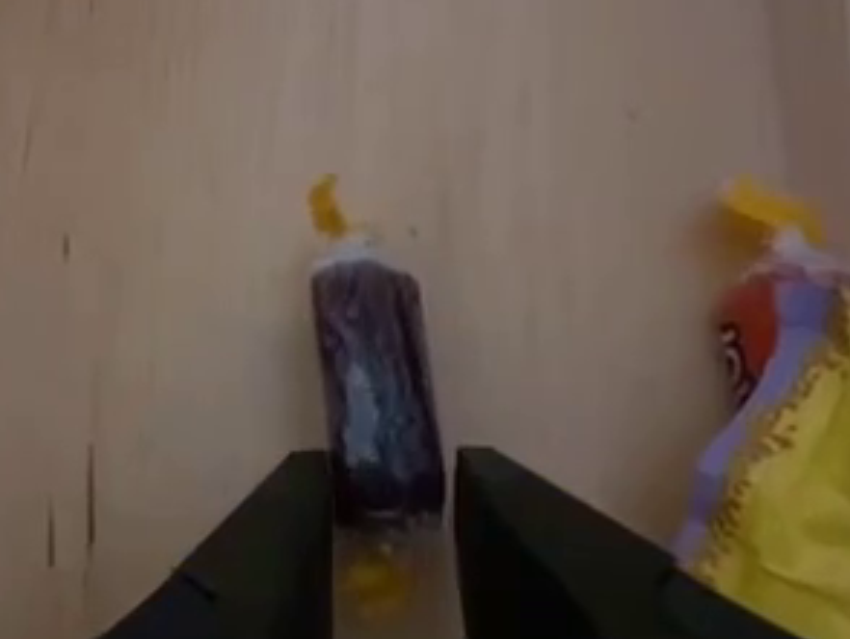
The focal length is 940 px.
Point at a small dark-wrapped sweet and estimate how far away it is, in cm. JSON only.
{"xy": [374, 371], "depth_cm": 10.8}
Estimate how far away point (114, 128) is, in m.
0.12
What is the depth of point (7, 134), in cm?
12.1
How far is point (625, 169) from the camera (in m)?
0.13
